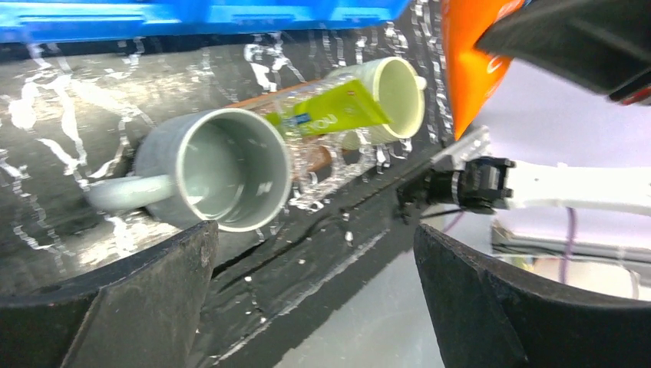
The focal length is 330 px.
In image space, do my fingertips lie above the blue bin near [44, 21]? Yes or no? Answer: no
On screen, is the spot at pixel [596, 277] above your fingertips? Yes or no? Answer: no
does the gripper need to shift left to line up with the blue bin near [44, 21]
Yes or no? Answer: yes
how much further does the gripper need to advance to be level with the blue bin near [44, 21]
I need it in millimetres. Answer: about 134 mm
